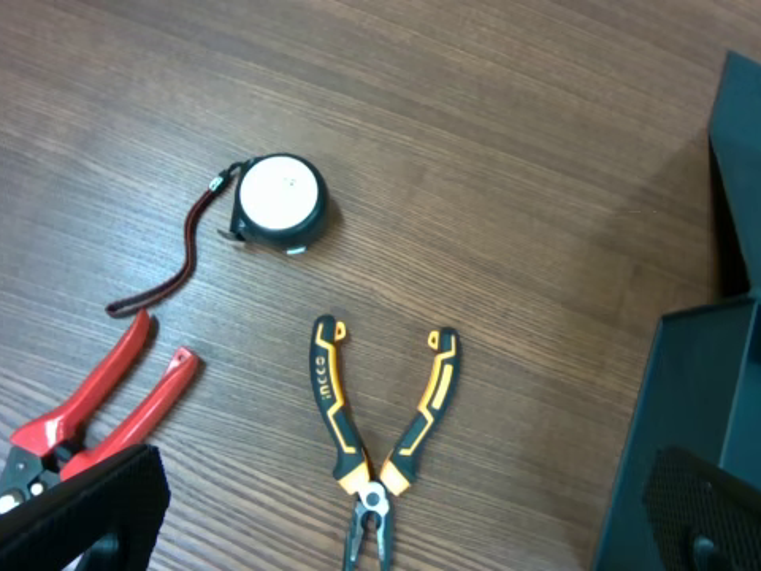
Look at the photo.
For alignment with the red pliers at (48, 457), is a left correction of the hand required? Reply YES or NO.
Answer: YES
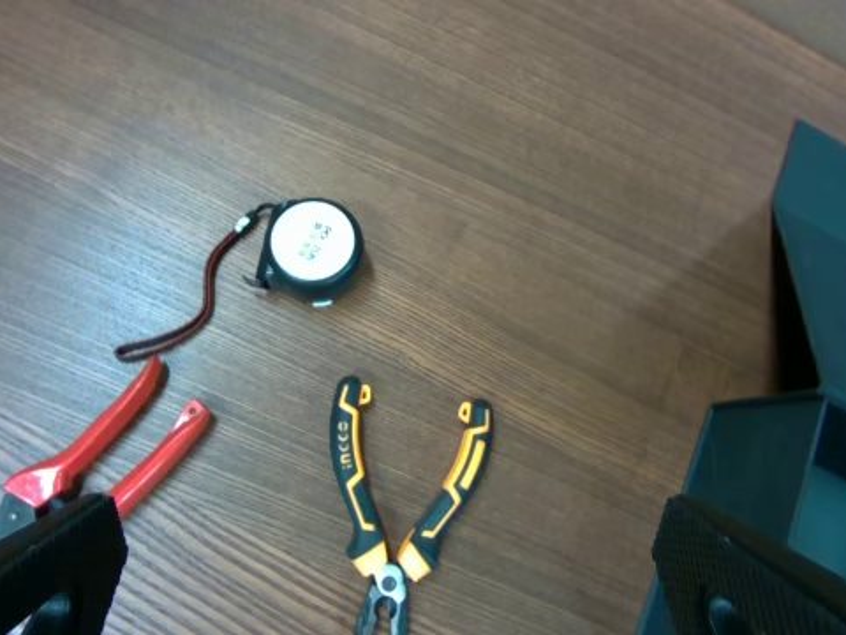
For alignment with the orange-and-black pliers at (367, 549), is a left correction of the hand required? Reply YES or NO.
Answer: YES
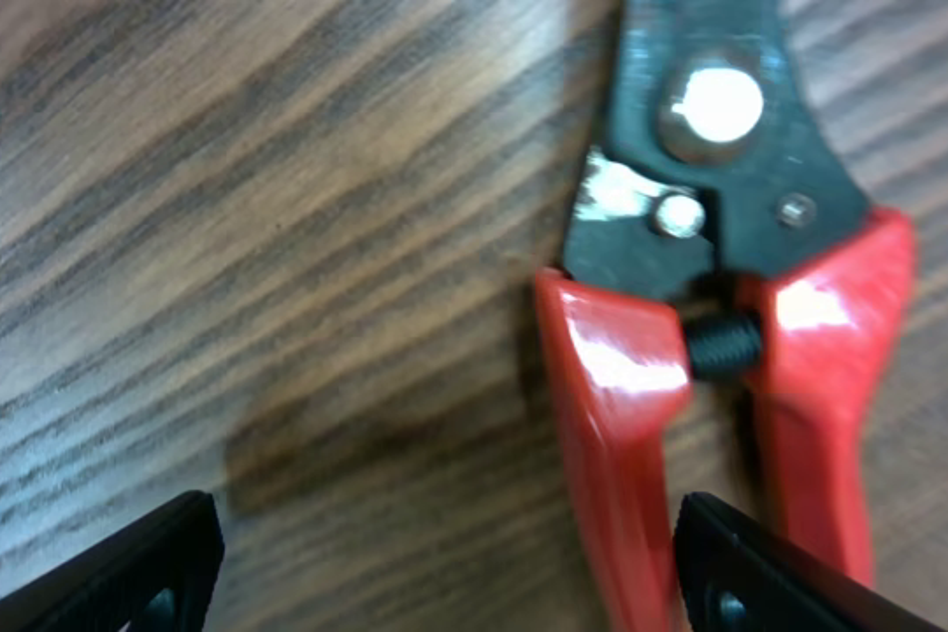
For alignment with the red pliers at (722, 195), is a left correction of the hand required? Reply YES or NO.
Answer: NO
